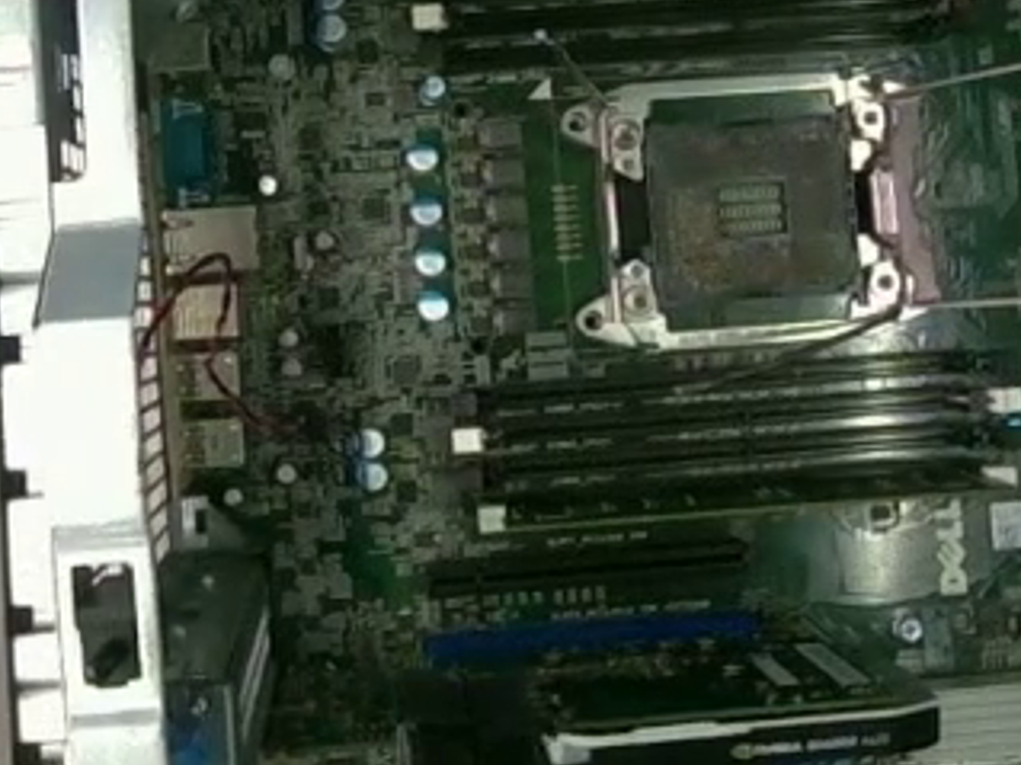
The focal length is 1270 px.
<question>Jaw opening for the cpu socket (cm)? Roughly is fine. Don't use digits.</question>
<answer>Eight centimetres</answer>
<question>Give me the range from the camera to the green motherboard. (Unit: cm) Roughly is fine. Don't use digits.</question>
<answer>Thirty-six centimetres</answer>
